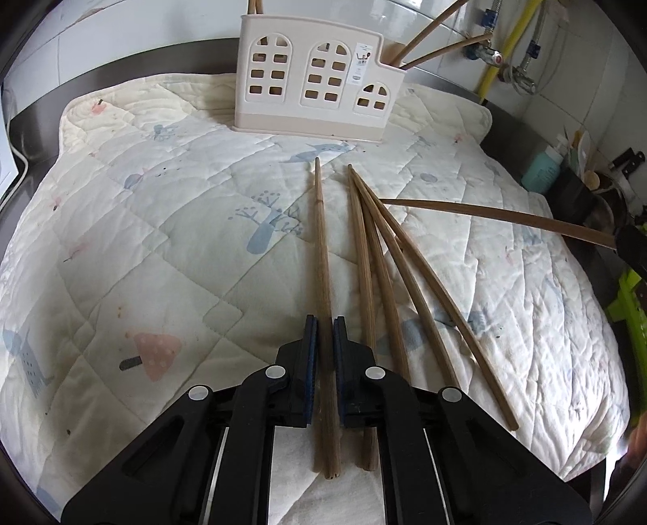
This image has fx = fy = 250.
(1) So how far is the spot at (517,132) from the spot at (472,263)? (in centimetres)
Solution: 54.9 cm.
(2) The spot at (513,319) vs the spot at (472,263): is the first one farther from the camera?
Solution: No.
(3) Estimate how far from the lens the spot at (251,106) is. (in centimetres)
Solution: 22.9 cm.
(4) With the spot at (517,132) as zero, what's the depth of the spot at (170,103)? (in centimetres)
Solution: -19.0 cm.
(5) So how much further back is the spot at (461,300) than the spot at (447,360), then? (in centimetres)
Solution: 3.6 cm.
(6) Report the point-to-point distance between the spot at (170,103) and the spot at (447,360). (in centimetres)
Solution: 40.2 cm.
